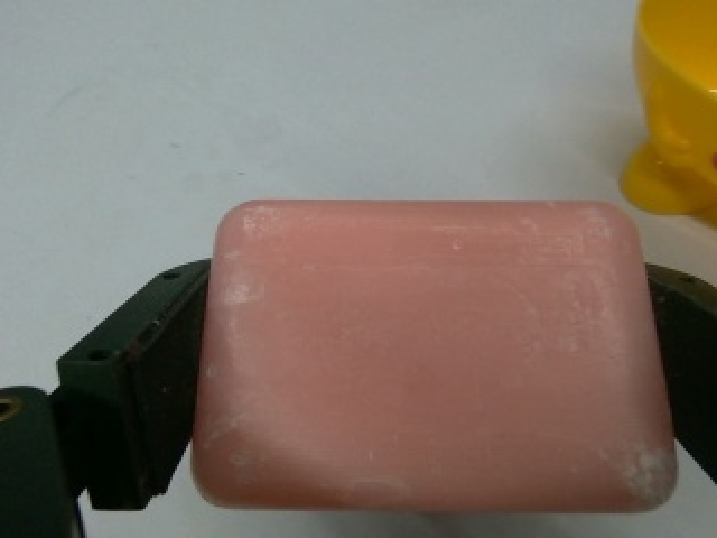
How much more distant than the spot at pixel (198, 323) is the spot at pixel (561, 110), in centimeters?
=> My estimate is 11.6 cm.
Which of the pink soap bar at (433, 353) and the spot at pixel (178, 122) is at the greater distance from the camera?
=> Probably the spot at pixel (178, 122).
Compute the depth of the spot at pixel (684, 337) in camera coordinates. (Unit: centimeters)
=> I'd say 7.8 cm.
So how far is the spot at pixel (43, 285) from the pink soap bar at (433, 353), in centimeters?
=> I get 17.1 cm.
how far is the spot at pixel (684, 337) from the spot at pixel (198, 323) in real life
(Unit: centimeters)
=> approx 8.2 cm
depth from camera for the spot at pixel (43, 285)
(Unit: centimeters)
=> About 18.7 cm.
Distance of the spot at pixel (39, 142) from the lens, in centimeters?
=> 22.7 cm or so.
